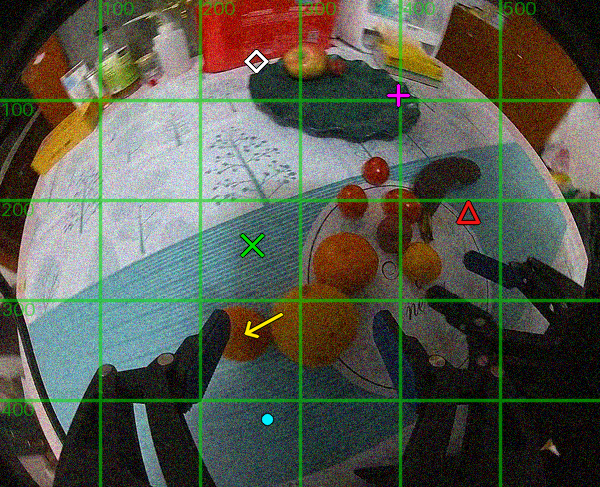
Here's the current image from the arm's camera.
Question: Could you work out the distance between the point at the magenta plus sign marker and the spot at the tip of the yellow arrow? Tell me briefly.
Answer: ~37.2 centimetres

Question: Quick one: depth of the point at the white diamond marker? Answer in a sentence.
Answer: It's roughly 31.6 centimetres from the lens.

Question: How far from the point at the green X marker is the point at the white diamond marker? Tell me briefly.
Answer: About 38.0 centimetres, straight-line.

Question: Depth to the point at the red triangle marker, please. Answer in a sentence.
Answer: It's about 21.3 centimetres away.

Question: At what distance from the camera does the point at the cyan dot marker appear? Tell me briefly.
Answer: About 14.1 centimetres.

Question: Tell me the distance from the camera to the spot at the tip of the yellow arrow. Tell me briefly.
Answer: Approximately 13.4 centimetres.

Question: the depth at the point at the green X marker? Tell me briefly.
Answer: About 18.9 centimetres from the camera.

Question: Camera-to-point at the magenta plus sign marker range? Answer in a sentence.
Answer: I'd say 26.7 centimetres.

